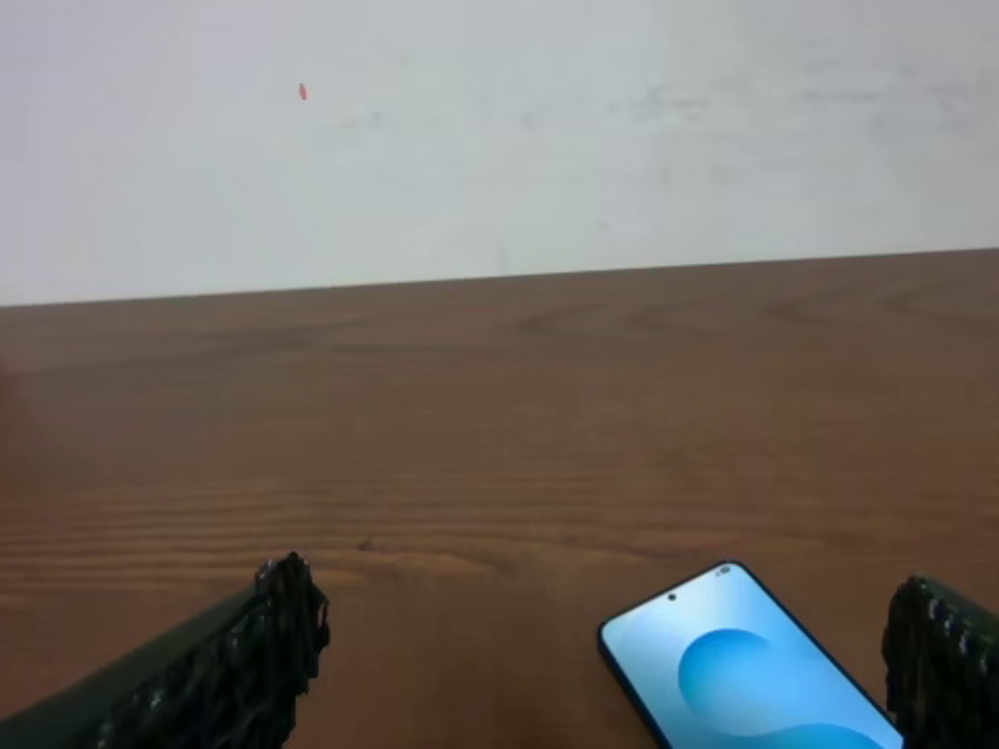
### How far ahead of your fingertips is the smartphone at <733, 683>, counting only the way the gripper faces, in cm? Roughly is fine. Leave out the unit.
11

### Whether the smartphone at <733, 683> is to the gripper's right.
Yes.

